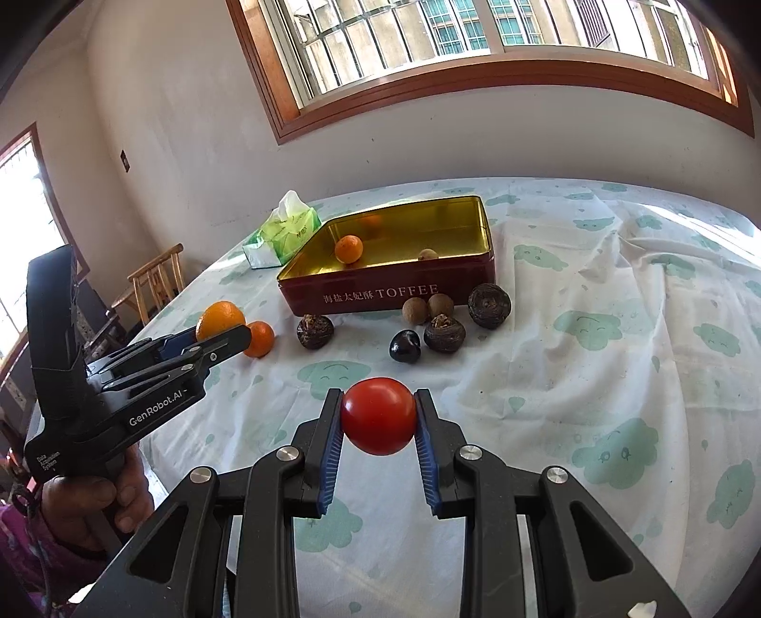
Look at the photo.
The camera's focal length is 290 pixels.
Operator: For someone standing opposite the camera and facing it, is the orange at <223, 314> to their right or left of the red tomato at <379, 415>?
Robot: right
Operator: Drawing a vertical divider line midway between the orange at <223, 314> and the red tomato at <379, 415>, which side of it is the orange at <223, 314> on, left or right?
Robot: left
